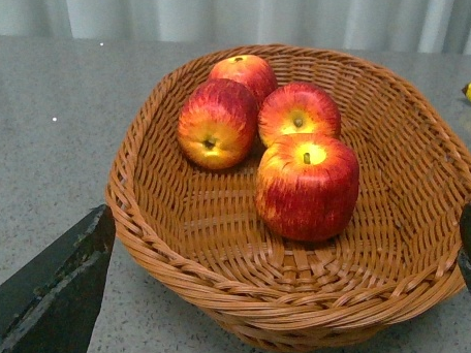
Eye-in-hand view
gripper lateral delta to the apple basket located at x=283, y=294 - Right: 0.9 centimetres.
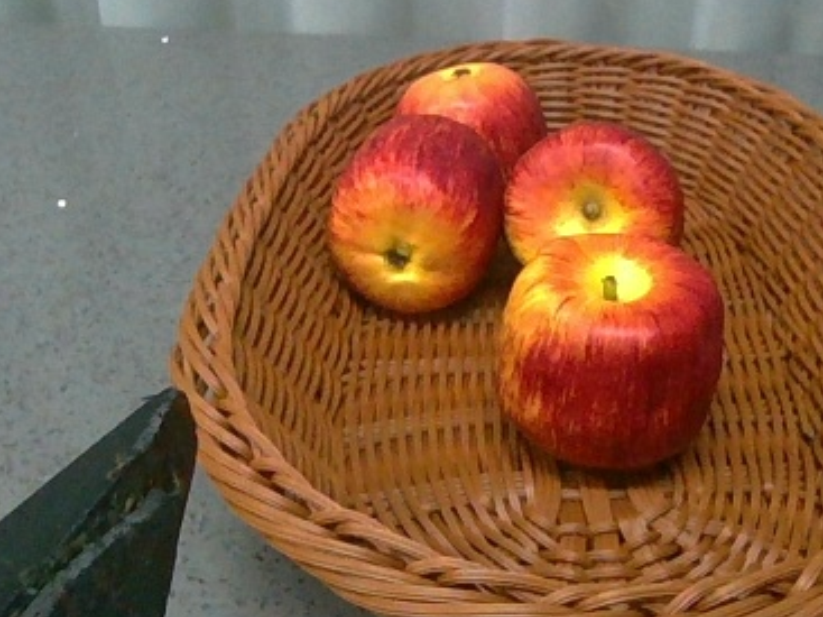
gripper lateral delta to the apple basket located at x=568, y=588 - Right: 1.0 centimetres.
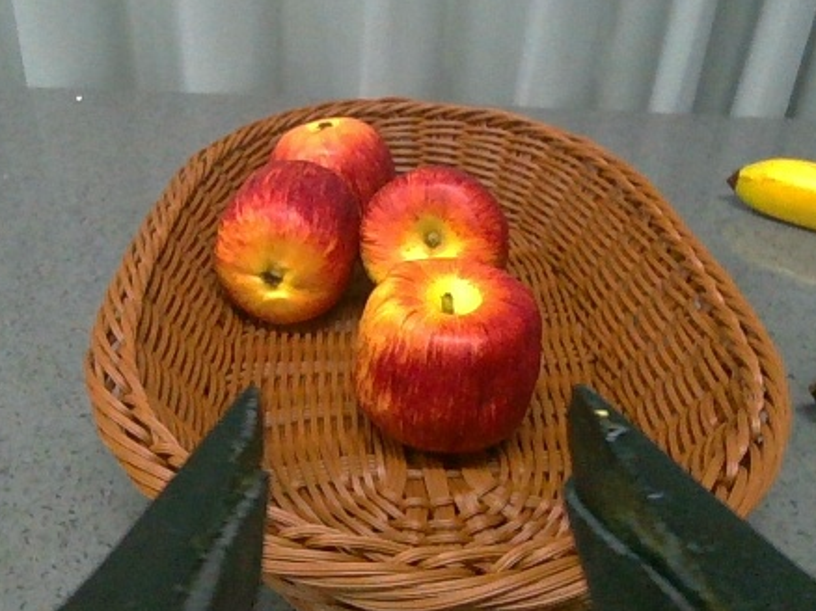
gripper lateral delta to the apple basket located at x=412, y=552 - Right: 1.0 centimetres.
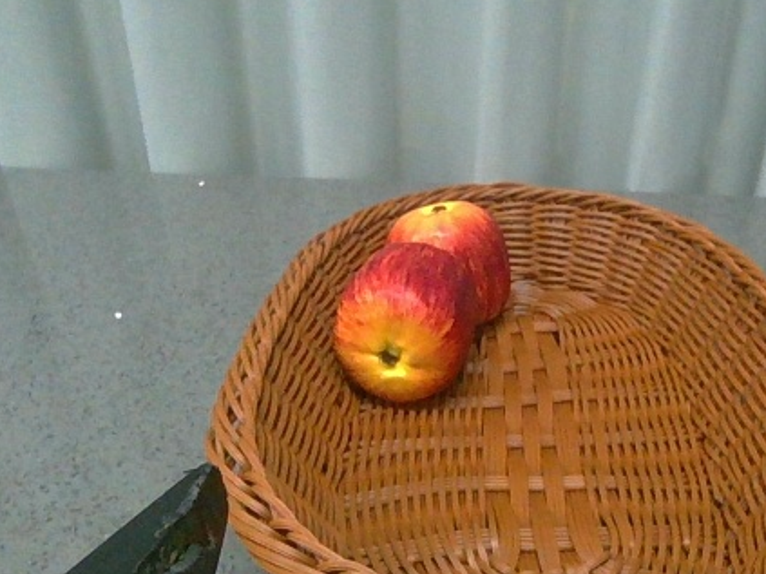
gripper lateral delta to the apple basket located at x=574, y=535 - Right: 3.9 centimetres.
